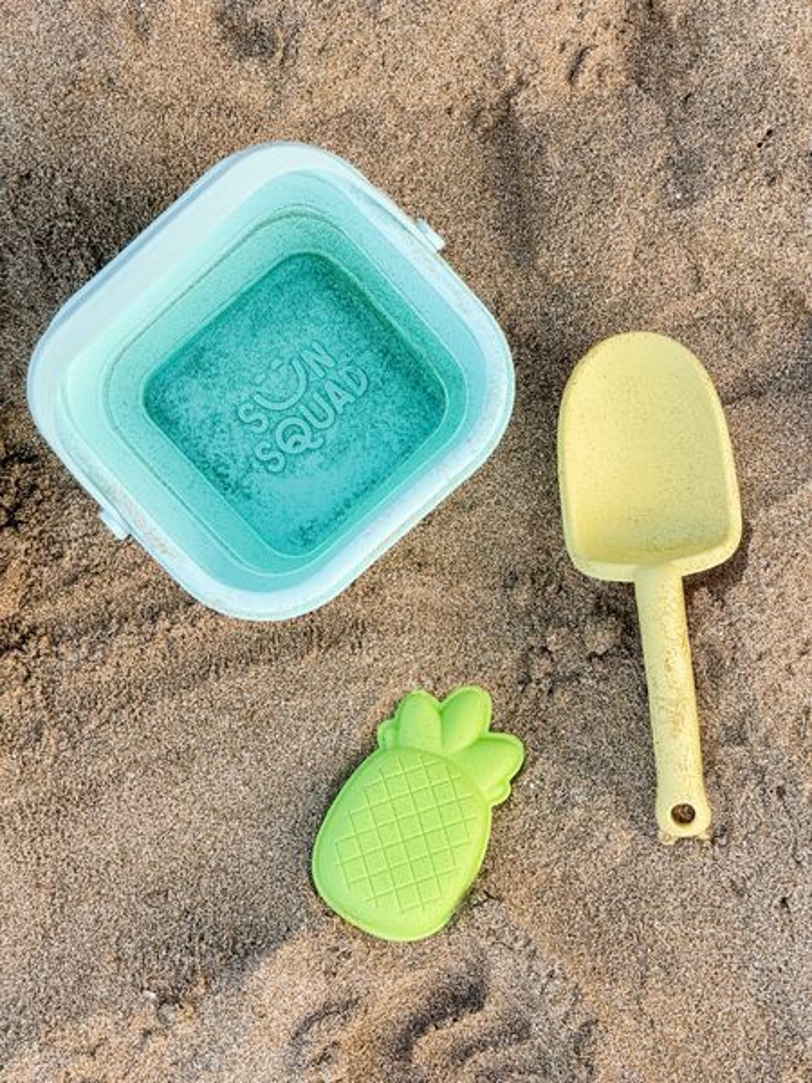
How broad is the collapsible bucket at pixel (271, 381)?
187 mm
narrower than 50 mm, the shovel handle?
Yes
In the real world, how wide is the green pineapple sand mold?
70 mm
